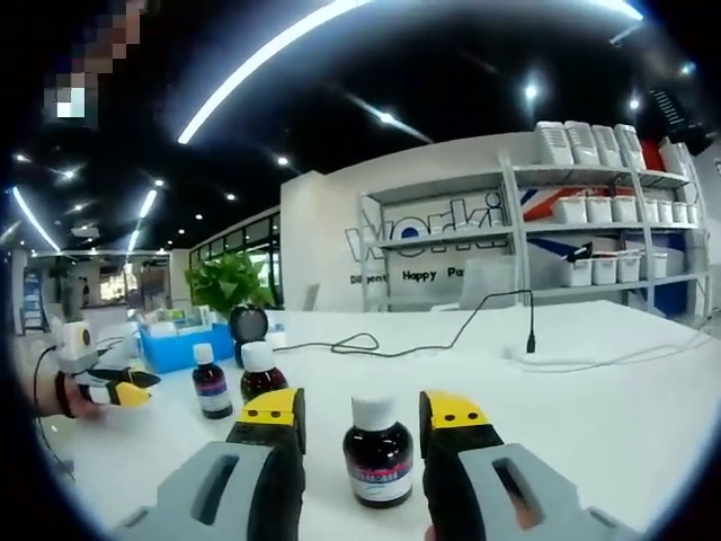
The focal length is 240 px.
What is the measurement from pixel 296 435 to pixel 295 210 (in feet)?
11.958

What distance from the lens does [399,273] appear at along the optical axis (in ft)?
9.299

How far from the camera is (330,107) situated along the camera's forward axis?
2098 mm

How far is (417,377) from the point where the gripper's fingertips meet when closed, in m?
0.271

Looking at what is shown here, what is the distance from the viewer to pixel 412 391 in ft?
1.046

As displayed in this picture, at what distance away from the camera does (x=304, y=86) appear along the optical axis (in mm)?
1719

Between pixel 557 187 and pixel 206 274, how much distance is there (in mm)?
2921

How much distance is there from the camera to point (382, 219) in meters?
2.893

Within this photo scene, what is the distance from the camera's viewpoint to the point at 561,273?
5.580ft

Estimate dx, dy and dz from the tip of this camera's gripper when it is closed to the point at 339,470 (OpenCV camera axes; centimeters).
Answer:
(-3.9, 11.8, 3.5)

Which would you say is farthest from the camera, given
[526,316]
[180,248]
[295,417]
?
[180,248]

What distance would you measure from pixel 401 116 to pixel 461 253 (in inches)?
67.75

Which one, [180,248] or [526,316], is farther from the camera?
[180,248]

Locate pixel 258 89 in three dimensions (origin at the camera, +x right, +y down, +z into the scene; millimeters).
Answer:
(-1105, -1865, 1615)

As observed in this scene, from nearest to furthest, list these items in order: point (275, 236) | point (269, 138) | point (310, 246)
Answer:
point (269, 138), point (310, 246), point (275, 236)

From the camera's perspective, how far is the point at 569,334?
1.329ft

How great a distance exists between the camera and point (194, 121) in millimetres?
1475

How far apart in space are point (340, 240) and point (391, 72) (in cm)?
222.0

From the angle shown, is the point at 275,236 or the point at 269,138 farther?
the point at 275,236

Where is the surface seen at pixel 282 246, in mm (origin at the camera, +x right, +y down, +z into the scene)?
(-1369, -494, 3526)

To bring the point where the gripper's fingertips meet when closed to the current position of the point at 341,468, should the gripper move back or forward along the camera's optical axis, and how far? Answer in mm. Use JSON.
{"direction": "forward", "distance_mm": 39}

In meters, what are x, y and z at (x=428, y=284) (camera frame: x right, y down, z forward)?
(0.665, 0.075, 2.668)

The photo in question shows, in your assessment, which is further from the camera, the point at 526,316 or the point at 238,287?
the point at 238,287

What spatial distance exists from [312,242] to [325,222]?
361mm

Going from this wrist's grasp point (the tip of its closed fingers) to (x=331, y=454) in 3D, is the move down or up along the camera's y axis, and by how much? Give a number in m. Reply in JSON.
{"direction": "down", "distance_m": 0.120}

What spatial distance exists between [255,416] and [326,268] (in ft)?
10.818

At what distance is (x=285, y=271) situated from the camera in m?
3.480
